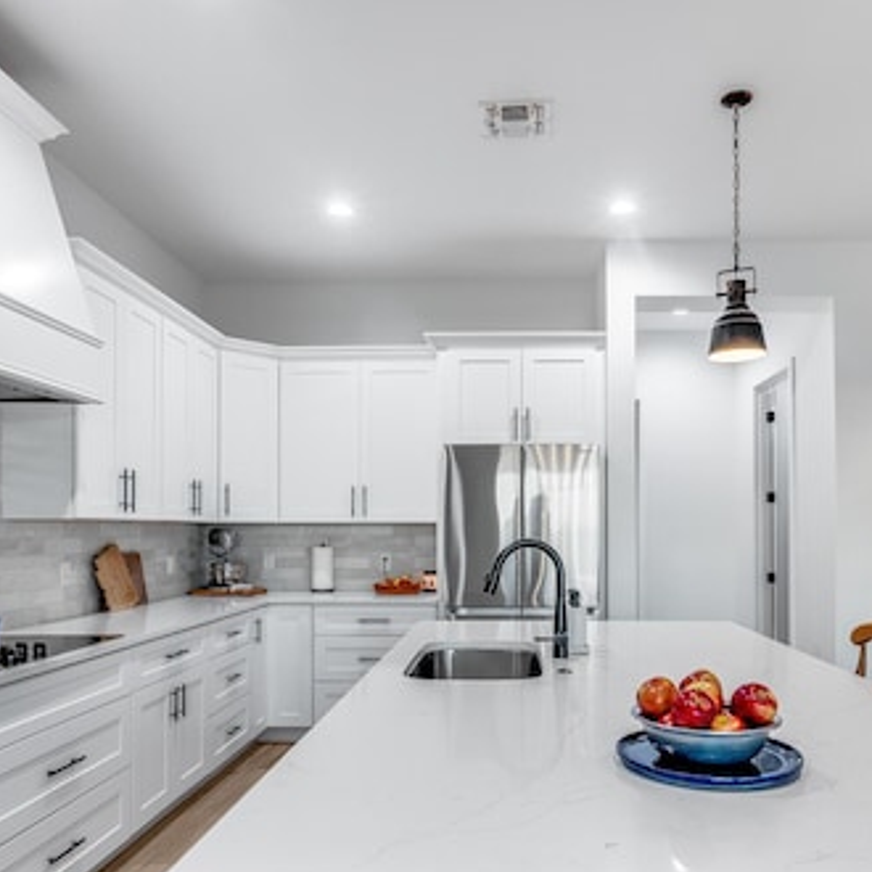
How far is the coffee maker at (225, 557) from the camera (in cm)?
485.9
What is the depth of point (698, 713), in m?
1.253
